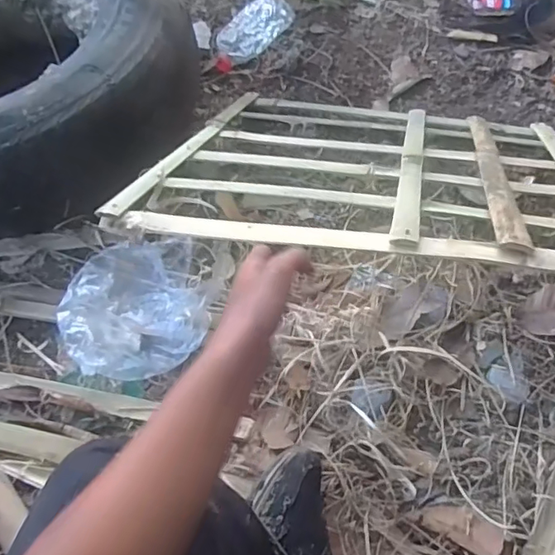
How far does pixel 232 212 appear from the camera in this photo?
2.715 ft

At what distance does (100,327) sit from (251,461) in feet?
0.855

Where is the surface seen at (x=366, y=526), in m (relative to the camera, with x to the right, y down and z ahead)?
(0.103, 0.279, 0.603)

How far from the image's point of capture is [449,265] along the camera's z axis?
0.730m

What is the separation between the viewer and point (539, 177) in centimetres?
80.0

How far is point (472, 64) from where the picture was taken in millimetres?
964

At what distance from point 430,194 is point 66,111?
53.1cm

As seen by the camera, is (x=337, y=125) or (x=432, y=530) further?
(x=337, y=125)

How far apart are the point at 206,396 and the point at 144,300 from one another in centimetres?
39.0

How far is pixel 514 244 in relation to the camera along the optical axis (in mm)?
437

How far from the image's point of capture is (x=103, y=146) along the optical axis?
0.744 meters

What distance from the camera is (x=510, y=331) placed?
68.8 centimetres

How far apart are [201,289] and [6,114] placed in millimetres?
323

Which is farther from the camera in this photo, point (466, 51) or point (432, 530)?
point (466, 51)

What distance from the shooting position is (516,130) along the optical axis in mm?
829

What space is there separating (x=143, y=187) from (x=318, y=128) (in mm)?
380

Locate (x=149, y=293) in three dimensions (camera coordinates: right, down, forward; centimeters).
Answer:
(-17.4, 2.0, 75.8)

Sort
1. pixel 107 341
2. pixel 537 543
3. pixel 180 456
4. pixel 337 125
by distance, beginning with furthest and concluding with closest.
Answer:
pixel 337 125, pixel 107 341, pixel 537 543, pixel 180 456

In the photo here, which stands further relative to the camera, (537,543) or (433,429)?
(433,429)

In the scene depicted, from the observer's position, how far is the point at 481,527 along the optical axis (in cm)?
56.6

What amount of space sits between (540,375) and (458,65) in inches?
24.02

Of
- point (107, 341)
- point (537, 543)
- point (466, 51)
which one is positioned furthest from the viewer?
point (466, 51)

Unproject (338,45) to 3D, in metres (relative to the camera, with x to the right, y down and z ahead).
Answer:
(0.124, -0.455, 1.018)
